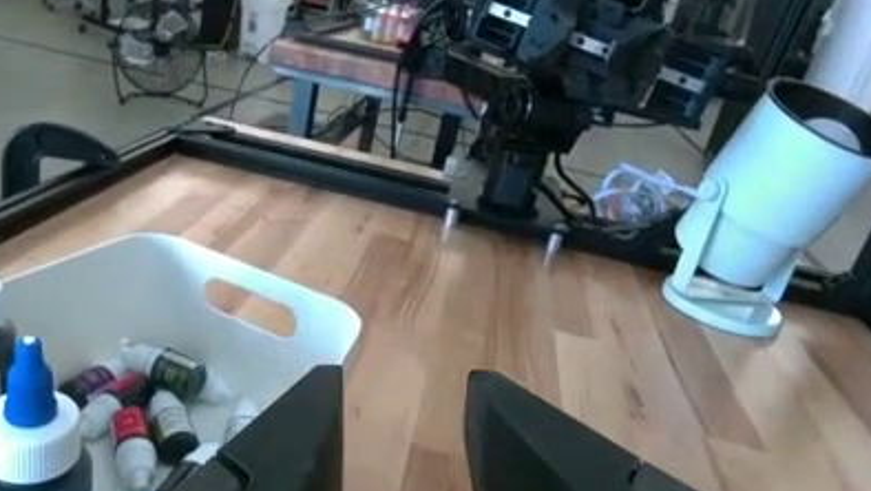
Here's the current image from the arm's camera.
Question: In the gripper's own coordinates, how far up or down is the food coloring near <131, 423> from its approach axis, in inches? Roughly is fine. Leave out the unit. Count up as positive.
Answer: -5

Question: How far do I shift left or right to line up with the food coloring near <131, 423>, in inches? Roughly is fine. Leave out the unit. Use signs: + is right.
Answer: -5

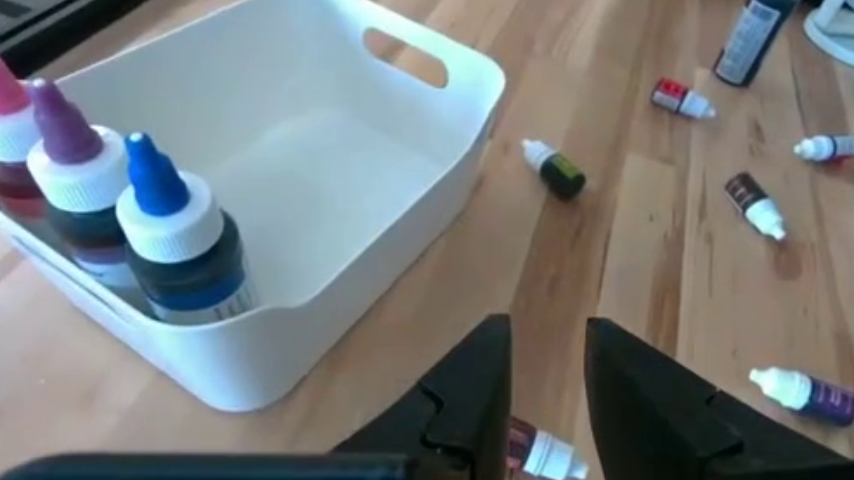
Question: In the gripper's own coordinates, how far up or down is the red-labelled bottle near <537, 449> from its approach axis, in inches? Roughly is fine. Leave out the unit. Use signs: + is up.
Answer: -4

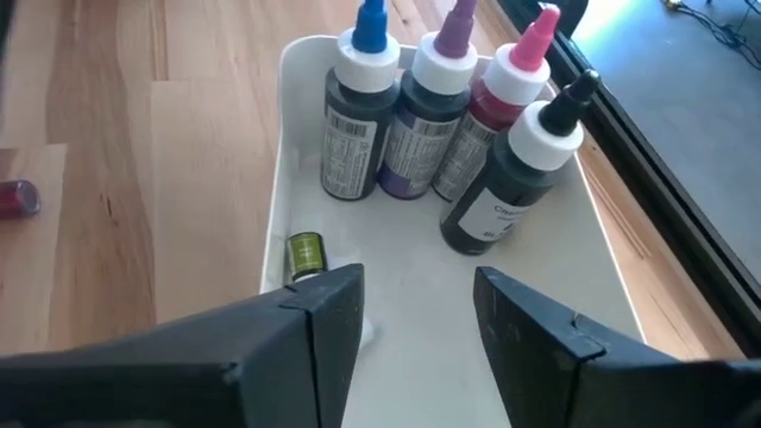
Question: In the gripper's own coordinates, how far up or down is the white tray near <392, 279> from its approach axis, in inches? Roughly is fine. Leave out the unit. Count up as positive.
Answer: -2

